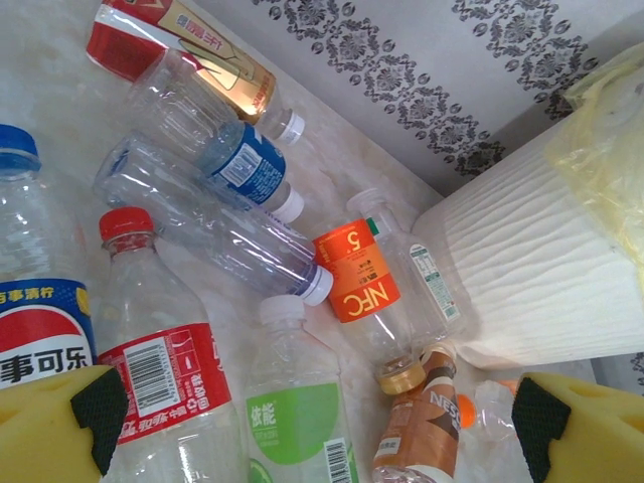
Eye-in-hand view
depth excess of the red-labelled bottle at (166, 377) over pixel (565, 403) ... 119 millimeters
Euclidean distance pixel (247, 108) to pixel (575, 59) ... 370 millimeters
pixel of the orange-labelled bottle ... (357, 272)
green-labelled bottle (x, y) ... (297, 423)
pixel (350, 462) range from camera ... 243 millimeters
